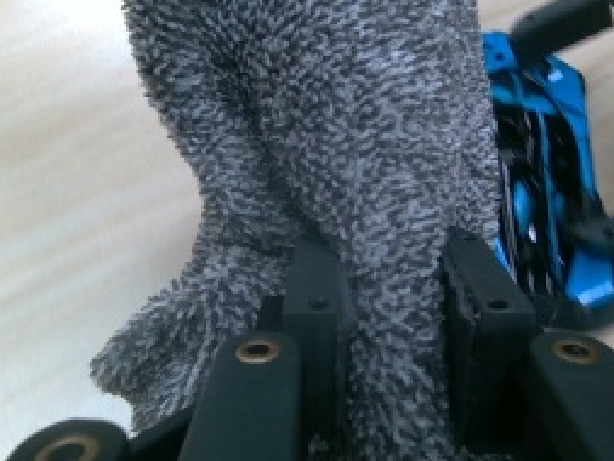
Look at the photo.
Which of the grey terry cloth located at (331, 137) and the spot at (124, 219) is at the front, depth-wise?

The grey terry cloth located at (331, 137), by the look of it.

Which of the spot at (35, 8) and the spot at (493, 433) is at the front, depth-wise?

The spot at (493, 433), by the look of it.

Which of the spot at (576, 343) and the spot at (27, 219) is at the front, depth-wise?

The spot at (576, 343), by the look of it.

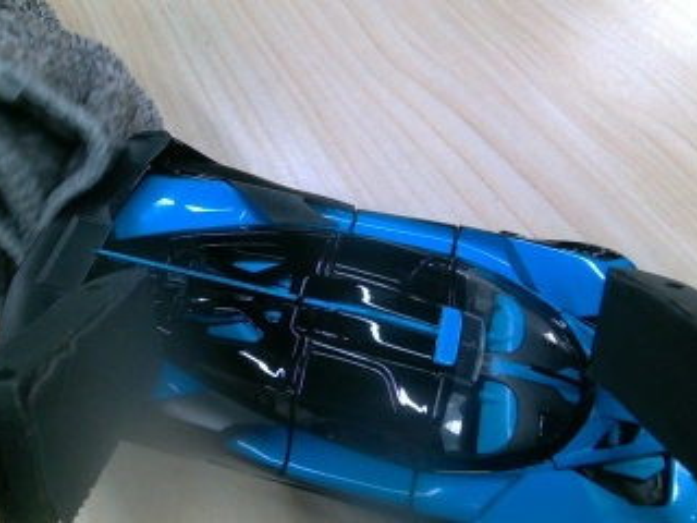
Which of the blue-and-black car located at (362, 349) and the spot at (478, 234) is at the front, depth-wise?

The blue-and-black car located at (362, 349), by the look of it.

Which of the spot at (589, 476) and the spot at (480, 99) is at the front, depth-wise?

The spot at (589, 476), by the look of it.

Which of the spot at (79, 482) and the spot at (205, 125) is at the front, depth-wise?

The spot at (79, 482), by the look of it.

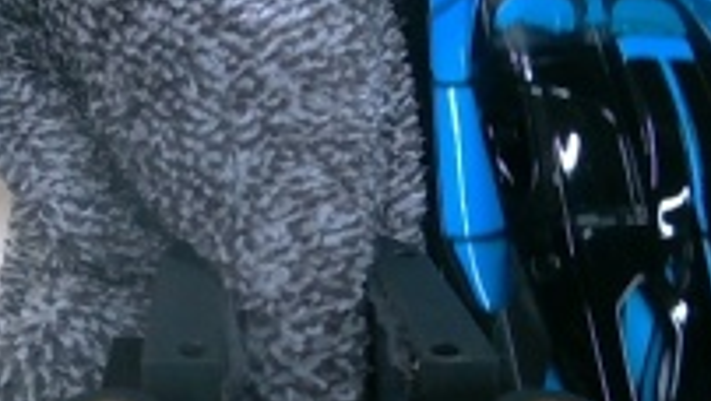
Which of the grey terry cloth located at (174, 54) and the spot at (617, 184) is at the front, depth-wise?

The grey terry cloth located at (174, 54), by the look of it.

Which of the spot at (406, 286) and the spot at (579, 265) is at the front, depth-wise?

The spot at (406, 286), by the look of it.

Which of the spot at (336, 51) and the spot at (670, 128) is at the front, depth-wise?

The spot at (336, 51), by the look of it.

